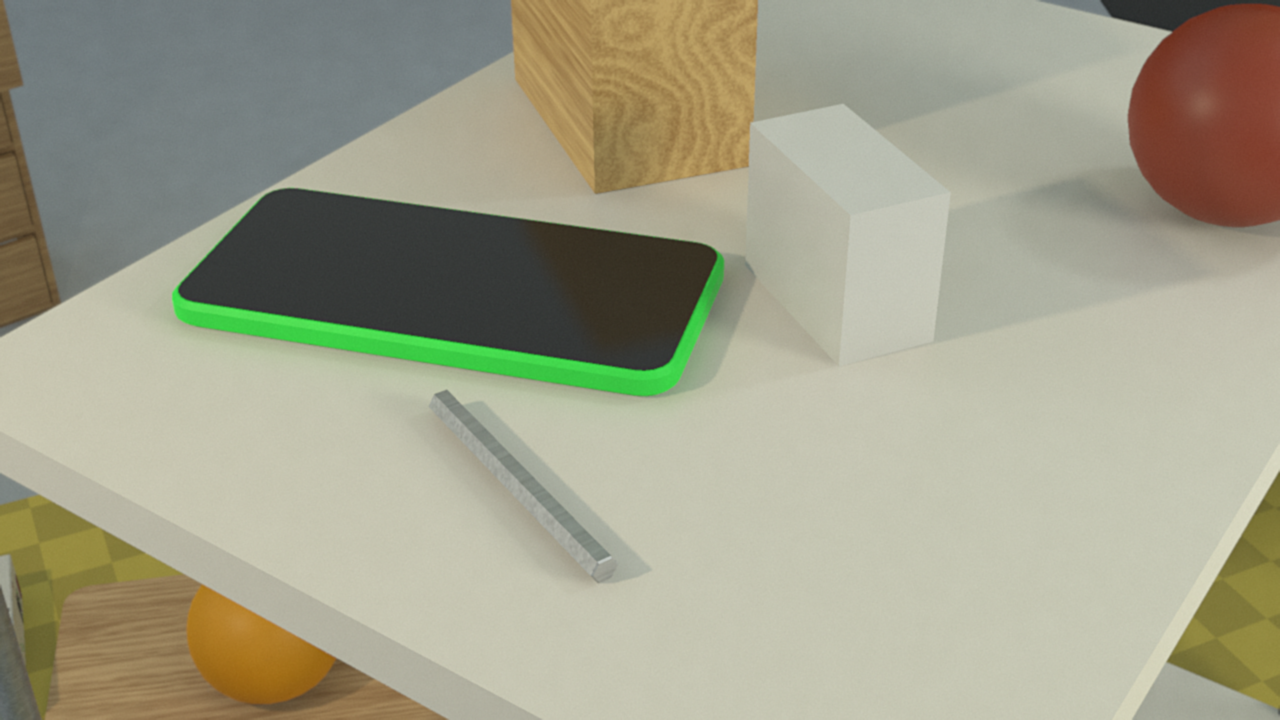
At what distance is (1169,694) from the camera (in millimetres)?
760

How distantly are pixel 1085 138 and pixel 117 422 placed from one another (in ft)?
1.071

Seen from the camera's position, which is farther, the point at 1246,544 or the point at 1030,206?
the point at 1246,544

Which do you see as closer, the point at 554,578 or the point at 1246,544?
the point at 554,578

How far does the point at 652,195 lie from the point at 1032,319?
0.129 m

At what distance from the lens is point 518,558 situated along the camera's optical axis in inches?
15.11

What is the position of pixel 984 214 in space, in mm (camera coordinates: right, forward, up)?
(108, 515, 45)

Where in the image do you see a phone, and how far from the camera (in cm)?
[458,289], 46.5 cm

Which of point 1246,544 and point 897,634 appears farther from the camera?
point 1246,544

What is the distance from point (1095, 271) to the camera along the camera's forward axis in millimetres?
486

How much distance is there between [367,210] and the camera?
1.647 ft

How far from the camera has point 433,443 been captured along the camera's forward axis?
420mm

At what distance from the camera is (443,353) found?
1.456 ft

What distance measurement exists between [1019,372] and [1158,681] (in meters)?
0.381

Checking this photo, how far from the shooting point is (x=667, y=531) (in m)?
0.391

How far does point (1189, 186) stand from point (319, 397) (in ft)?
0.844

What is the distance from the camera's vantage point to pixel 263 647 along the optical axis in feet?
2.429

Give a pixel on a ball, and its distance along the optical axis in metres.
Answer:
(1213, 116), 0.468 metres

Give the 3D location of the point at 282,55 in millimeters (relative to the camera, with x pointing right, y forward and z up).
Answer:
(-643, 2964, 548)
